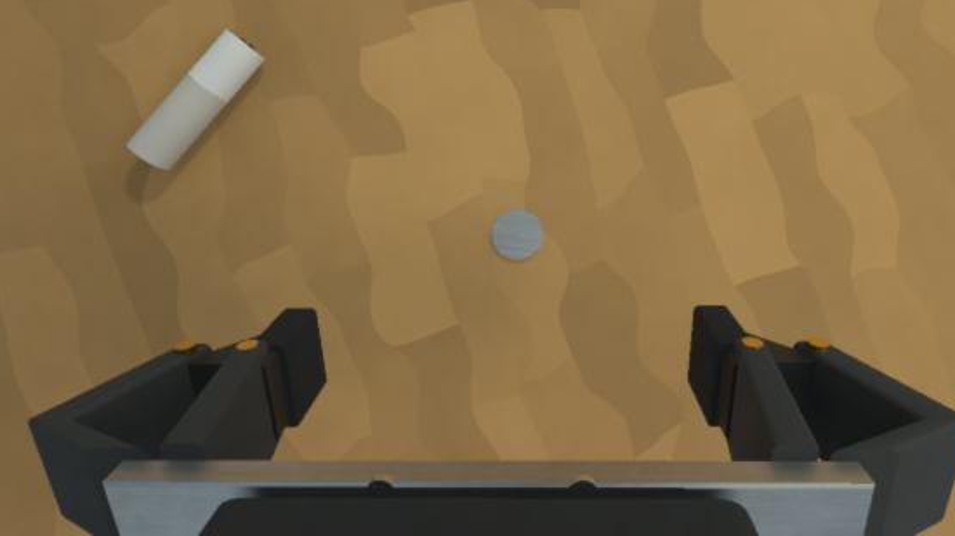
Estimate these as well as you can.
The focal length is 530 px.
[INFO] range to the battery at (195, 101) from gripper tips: 175 mm
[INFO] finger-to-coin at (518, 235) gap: 96 mm
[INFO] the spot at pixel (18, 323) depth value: 233 mm
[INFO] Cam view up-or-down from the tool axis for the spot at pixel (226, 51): up
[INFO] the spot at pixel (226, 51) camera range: 224 mm
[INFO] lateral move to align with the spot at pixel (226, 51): 123 mm left
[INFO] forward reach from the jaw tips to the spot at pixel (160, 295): 79 mm
